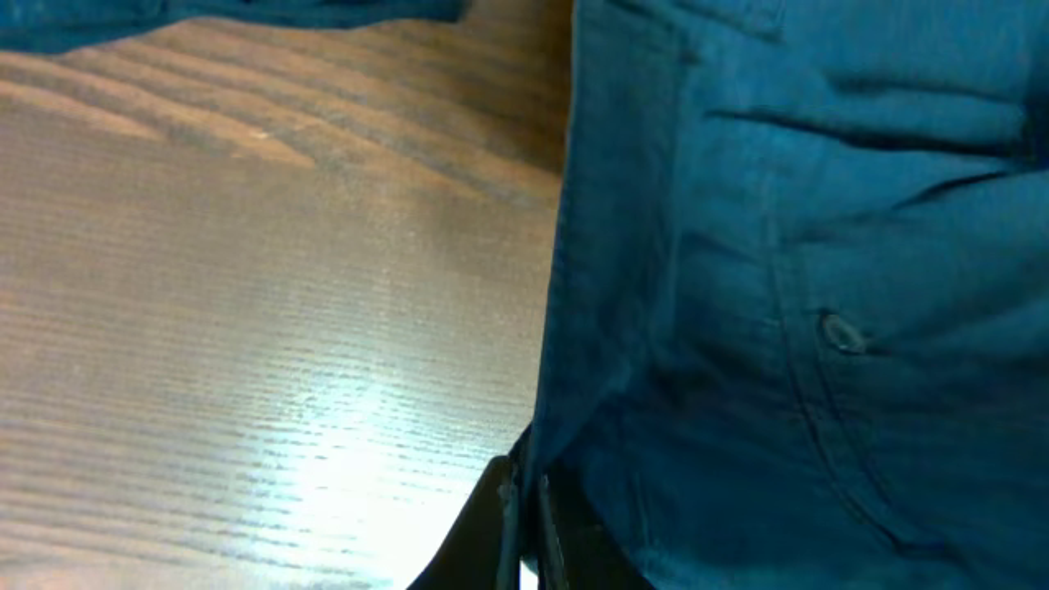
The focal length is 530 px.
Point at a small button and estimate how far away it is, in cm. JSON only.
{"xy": [843, 336], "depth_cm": 25.0}
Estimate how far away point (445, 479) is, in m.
0.249
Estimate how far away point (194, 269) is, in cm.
22.3
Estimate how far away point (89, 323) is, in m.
0.217
